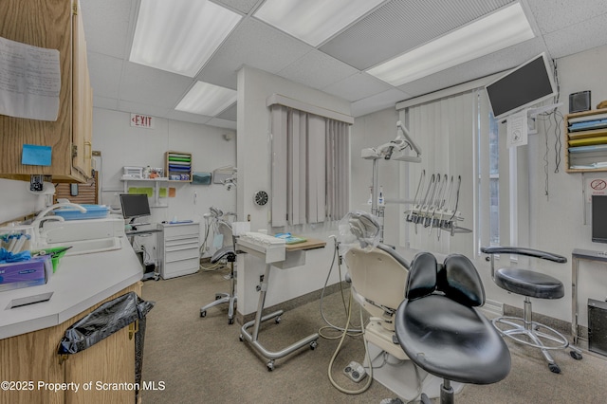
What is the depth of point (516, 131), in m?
2.39
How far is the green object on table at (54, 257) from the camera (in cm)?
143.7
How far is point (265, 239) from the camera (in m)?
2.07
